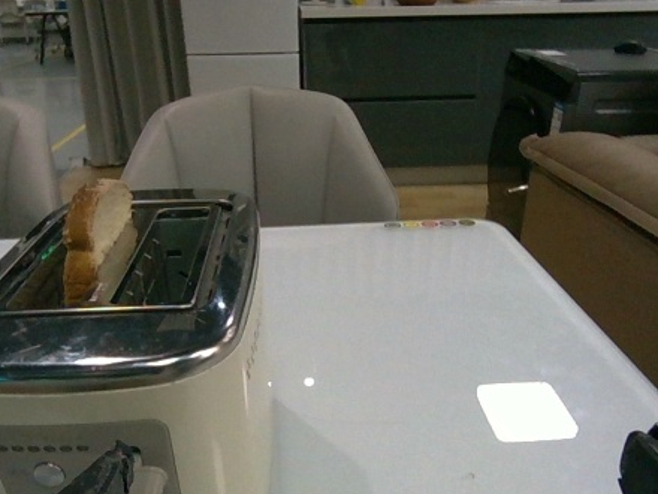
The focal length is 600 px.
> Q: lateral offset of the toaster at pixel (42, 382) from the end effector's fingertips. Roughly is fine. Use a full sentence.
Compared with the fingertips, the toaster at pixel (42, 382) sits off to the side by 12cm left.
> Q: lateral offset of the bread at pixel (99, 225) from the end effector's fingertips. Roughly is fine. Use a full sentence.
Compared with the fingertips, the bread at pixel (99, 225) sits off to the side by 12cm left.
> How far off is the toaster at pixel (42, 382) from whoever took this picture? Roughly is fine. Use a full sentence.
Seen from the camera, the toaster at pixel (42, 382) lies at a depth of 25cm.
> How far ahead of the fingertips, along the approach axis, is the bread at pixel (99, 225)? Roughly is fine. Use a full sentence.
Projected onto the approach axis, the distance from the fingertips to the bread at pixel (99, 225) comes to 24cm.
